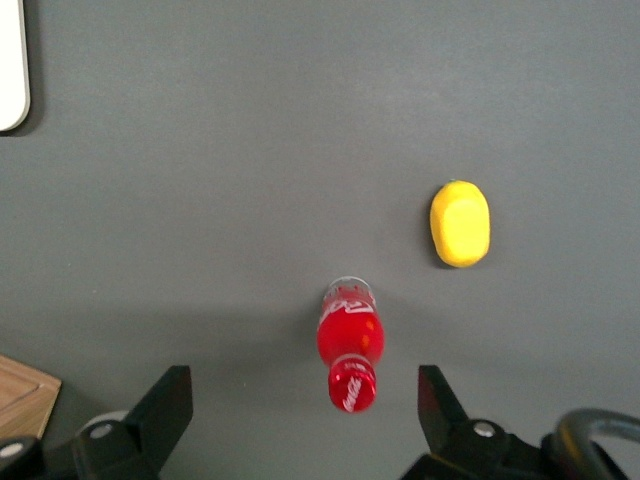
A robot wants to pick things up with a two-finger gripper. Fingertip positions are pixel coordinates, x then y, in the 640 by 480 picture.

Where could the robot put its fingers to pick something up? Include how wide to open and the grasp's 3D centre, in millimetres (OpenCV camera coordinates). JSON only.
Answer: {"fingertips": [[411, 231], [497, 215]], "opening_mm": 86, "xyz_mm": [127, -17, 378]}

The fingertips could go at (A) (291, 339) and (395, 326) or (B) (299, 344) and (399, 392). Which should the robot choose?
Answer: B

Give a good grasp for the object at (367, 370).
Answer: [[312, 371], [388, 365]]

